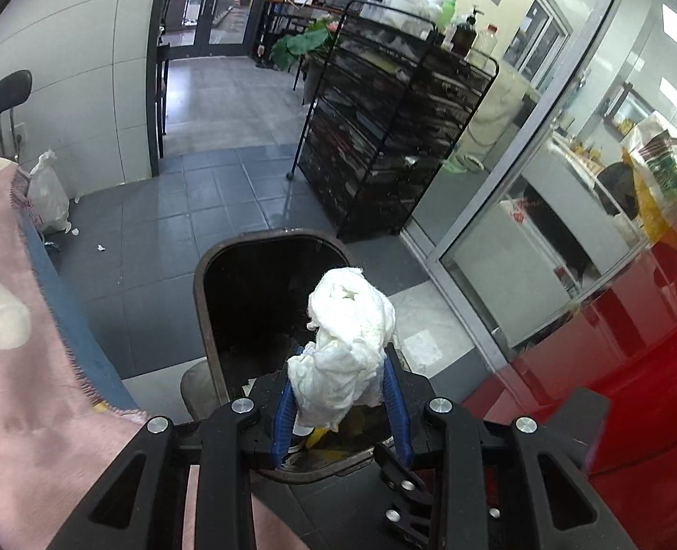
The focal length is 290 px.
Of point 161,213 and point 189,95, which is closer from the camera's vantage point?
point 161,213

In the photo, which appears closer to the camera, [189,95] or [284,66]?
[284,66]

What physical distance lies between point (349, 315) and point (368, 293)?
0.014 metres

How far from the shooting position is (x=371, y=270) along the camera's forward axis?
1116 mm

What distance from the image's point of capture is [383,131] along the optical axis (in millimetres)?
773

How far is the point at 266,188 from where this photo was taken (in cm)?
123.2

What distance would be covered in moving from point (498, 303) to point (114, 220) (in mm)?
1559

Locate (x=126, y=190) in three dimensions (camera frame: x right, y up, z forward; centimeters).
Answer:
(-94.2, 37.7, 98.9)

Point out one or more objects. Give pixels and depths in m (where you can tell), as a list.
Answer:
- brown trash bin [206, 302]
- crumpled white tissue wad [347, 339]: 0.102 m

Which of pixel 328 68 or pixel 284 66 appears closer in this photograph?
pixel 328 68

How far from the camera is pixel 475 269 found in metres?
1.075

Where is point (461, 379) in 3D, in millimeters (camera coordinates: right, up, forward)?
(448, -380, 942)

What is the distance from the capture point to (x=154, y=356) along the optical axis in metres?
0.685

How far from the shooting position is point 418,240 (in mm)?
1245

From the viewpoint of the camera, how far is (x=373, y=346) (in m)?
0.107

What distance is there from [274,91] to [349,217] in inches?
85.34

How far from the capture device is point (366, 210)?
3.446 ft

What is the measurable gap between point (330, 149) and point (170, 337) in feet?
2.829
